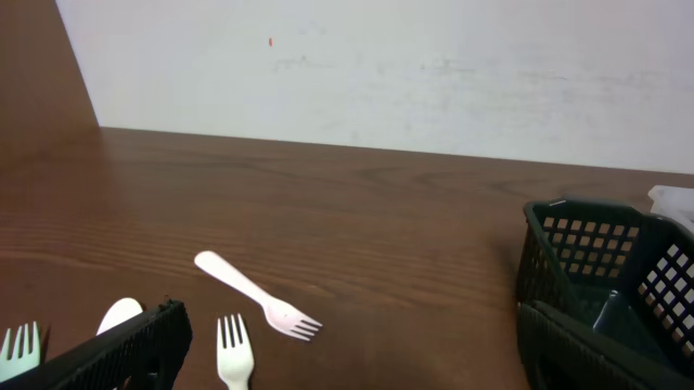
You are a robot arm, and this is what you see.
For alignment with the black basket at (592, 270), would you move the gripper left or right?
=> Right
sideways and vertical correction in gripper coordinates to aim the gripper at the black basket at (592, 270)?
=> Right 23.2cm; down 13.8cm
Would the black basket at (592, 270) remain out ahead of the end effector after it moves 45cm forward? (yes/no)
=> No
